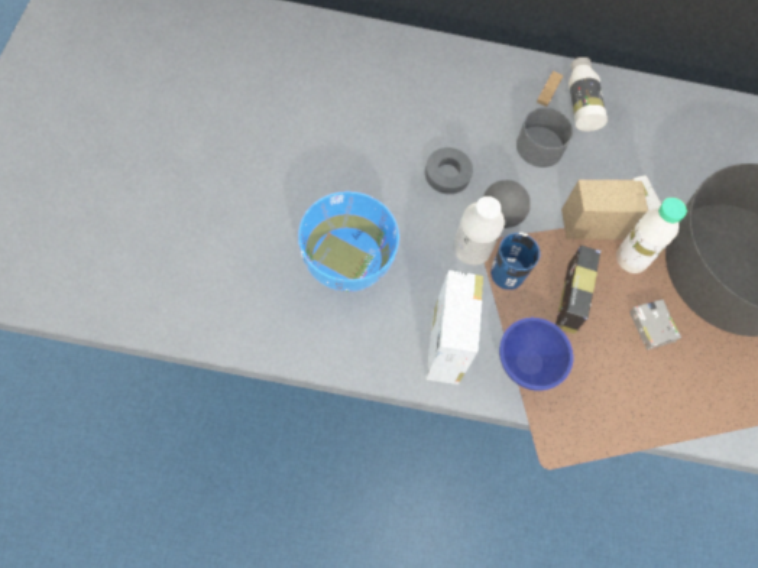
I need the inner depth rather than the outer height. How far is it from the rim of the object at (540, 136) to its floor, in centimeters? 4.7
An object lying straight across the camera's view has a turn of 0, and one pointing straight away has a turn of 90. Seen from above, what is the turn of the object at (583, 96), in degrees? 88
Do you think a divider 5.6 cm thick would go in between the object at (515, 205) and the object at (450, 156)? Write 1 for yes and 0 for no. 0
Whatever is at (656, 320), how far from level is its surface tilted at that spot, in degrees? 0
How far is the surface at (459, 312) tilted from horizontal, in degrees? 0
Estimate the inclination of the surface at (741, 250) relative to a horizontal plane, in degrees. 0
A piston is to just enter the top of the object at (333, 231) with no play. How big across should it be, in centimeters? 12.2
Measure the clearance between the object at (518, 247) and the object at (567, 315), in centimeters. 5.1
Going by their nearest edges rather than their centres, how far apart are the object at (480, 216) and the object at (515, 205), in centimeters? 0.7
